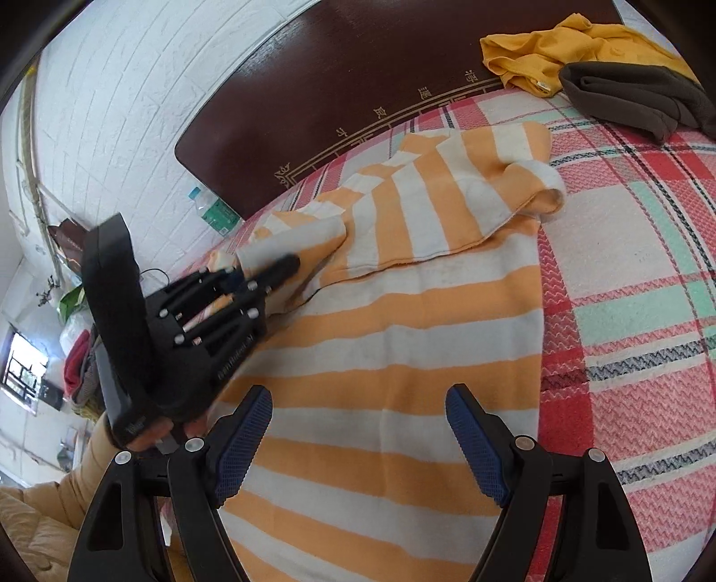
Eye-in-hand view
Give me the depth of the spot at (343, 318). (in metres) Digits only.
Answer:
0.194
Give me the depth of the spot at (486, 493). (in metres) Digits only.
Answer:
0.065
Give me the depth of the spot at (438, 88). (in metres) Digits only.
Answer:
0.281
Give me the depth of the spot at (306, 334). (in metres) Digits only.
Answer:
0.208
